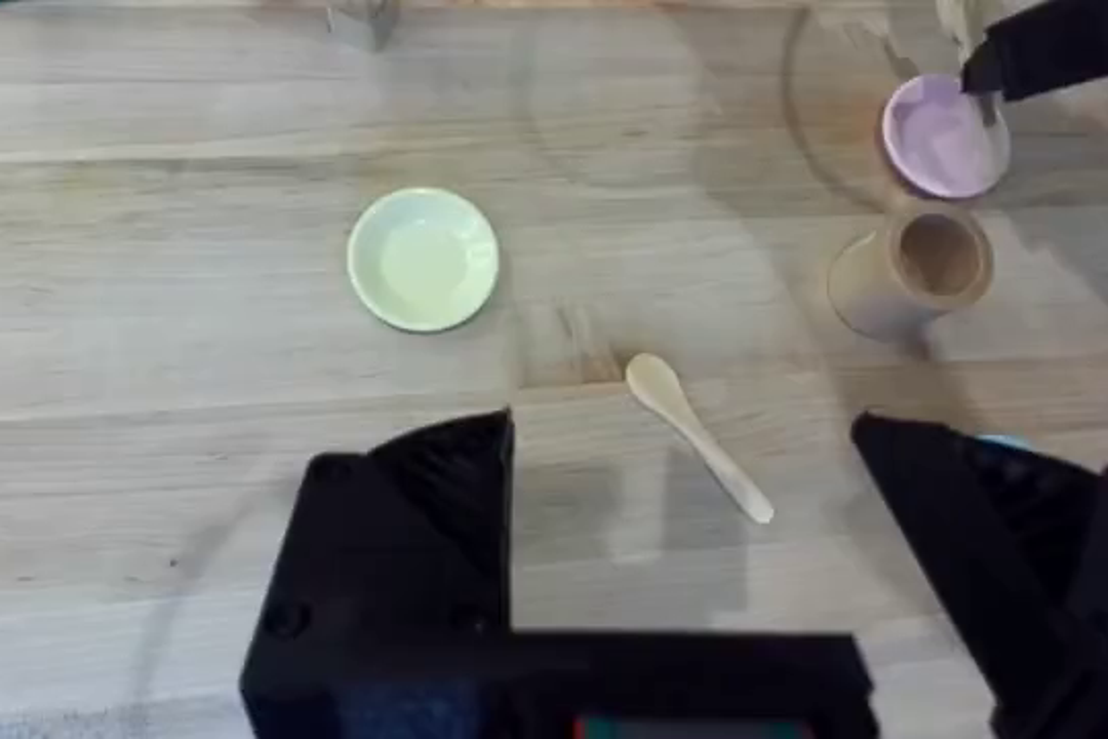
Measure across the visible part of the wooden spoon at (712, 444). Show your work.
Real span ≈ 10.9 cm
Edge pixels: (631, 360), (772, 507)
Span in pixels = √((772 - 631)² + (507 - 360)²) = 204 px
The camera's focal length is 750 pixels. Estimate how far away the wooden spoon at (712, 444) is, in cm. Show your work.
Distance = focal length × real span / span in pixels = 750 × 10.9 / 204 = 40.1 cm
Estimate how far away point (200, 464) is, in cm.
37.5
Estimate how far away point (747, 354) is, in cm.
41.8
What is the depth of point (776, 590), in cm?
39.4
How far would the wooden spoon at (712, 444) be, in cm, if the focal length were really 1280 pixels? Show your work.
Distance = focal length × real span / span in pixels = 1280 × 10.9 / 204 = 68.4 cm
